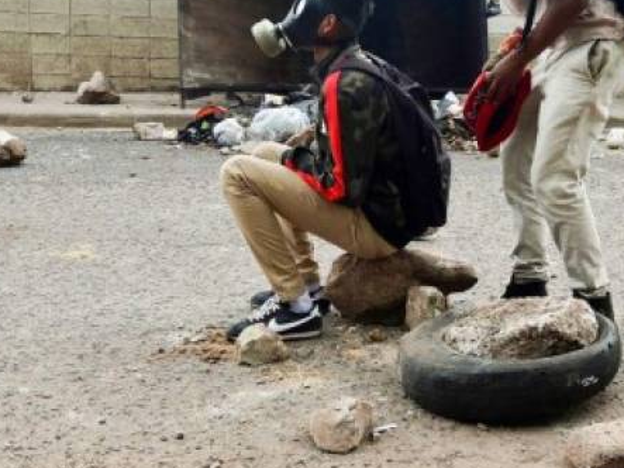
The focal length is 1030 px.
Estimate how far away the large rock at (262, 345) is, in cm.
346.5
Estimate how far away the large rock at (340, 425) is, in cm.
284.2
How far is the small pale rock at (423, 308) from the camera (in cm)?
372.5
